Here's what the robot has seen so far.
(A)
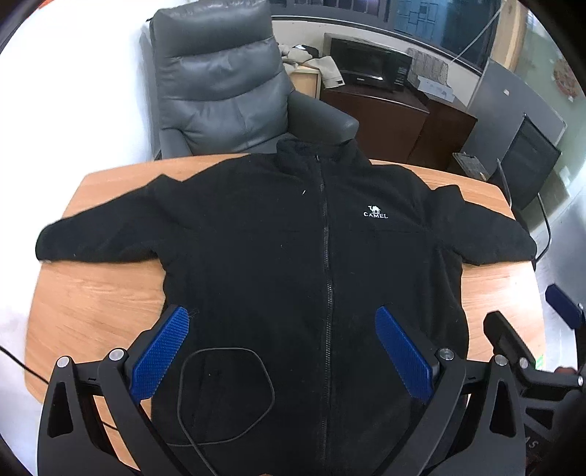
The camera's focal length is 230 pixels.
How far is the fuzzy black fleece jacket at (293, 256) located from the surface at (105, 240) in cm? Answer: 40.4 centimeters
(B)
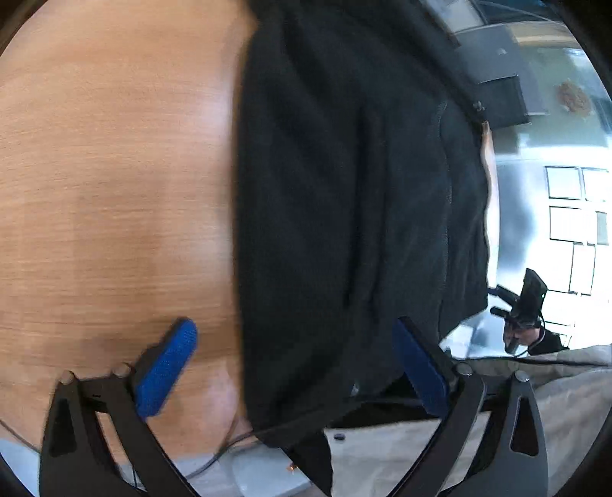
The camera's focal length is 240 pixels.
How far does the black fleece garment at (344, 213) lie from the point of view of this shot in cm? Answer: 22.2 centimeters
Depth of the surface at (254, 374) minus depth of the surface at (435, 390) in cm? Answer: 12.4 centimeters
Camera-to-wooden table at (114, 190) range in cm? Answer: 12.4 centimeters
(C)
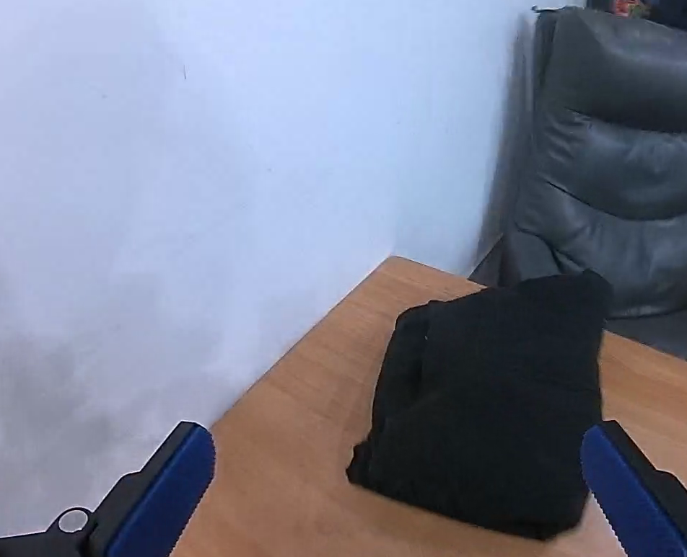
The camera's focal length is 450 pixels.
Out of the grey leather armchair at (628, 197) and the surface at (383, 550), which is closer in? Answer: the surface at (383, 550)
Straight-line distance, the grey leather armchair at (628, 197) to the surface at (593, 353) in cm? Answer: 61.6 centimeters
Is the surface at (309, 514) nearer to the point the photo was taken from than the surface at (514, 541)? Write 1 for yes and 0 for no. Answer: 0
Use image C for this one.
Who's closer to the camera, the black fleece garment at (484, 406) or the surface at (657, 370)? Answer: the black fleece garment at (484, 406)
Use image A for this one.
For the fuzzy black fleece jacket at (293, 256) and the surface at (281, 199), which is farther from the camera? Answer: the surface at (281, 199)
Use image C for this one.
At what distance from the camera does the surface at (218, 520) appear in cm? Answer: 47.5 centimeters
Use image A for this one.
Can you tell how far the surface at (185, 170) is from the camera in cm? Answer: 48.4 centimeters
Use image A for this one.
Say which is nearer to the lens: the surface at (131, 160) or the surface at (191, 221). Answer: the surface at (191, 221)
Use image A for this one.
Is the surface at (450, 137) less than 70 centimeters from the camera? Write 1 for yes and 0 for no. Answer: 0
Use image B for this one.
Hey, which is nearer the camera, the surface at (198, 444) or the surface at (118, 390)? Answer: the surface at (118, 390)
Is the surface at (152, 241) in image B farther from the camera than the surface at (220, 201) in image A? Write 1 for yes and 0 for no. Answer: 0
